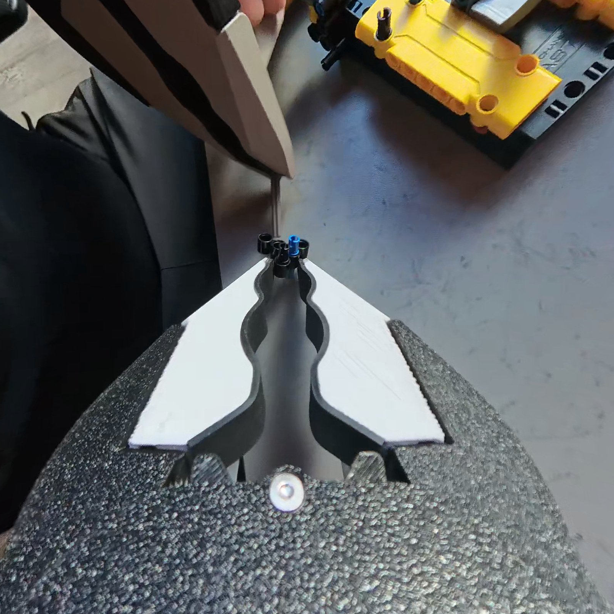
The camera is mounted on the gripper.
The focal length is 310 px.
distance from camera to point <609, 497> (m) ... 0.126
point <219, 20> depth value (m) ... 0.088
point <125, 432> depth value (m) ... 0.064
